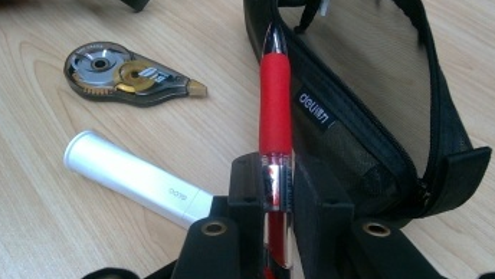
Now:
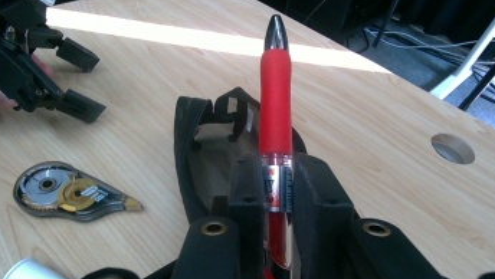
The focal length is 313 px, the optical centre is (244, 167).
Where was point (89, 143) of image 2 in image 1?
[139, 31]
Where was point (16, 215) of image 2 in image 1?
[68, 98]
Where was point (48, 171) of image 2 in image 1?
[100, 51]
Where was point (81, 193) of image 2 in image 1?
[138, 74]
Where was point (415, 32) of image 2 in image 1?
out of view
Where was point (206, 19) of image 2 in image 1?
out of view
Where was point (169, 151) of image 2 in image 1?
[228, 41]
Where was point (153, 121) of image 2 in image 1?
[207, 11]
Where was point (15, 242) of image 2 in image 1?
[70, 124]
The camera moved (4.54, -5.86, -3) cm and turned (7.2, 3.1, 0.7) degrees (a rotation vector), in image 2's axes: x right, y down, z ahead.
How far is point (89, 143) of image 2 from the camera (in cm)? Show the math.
Match in image 1: (139, 31)
Lens distortion: small
Without the rotation = (139, 31) rotated by (-7.2, -3.1, -0.7) degrees = (124, 75)
Shift in y = 75 - 143 = -68 px
Pixels from centre = 75 - 167 = -92 px
Depth = (focal length · move down - pixels from centre · move ahead) / shift = (313 · (-5.86) - (-92) · (-3)) / (-68) = (-1834.18 - 276) / (-68) = -2110.18 / (-68) = 31.0 cm
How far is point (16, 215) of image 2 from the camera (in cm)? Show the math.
Match in image 1: (68, 98)
Lens distortion: small
Without the rotation = (68, 98) rotated by (-7.2, -3.1, -0.7) degrees = (48, 139)
Shift in y = 139 - 215 = -76 px
Pixels from centre = 139 - 167 = -28 px
Depth = (focal length · move down - pixels from centre · move ahead) / shift = (313 · (-5.86) - (-28) · (-3)) / (-76) = (-1834.18 - 84) / (-76) = -1918.18 / (-76) = 25.2 cm
